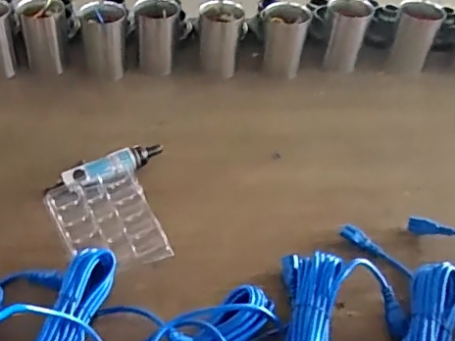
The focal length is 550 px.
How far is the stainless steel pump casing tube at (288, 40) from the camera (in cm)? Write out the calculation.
Opposite edges: (289, 1), (270, 75)
Actual span ~ 15.9 cm
Span in the image = sqrt((289 - 270)**2 + (75 - 1)**2) = 76 px
Distance = focal length * actual span / span in the image = 550 * 15.9 / 76 = 115.1 cm
